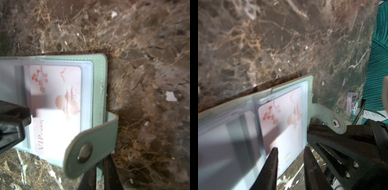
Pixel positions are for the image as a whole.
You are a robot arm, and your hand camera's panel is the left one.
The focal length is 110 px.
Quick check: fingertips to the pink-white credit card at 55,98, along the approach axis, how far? 0.024 m
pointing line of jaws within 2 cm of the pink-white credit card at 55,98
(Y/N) N
